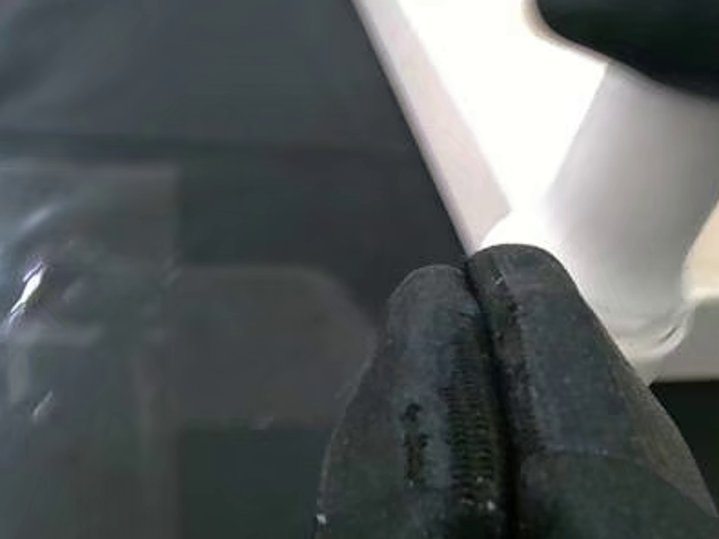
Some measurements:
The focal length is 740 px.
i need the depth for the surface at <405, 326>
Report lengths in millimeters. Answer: 76 millimeters.
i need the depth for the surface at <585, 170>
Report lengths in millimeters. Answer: 159 millimeters.
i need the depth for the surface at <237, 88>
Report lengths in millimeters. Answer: 321 millimeters.
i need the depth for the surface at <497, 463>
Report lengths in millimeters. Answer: 61 millimeters.
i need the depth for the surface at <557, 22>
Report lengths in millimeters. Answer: 115 millimeters.
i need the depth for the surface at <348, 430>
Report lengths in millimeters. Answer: 71 millimeters.
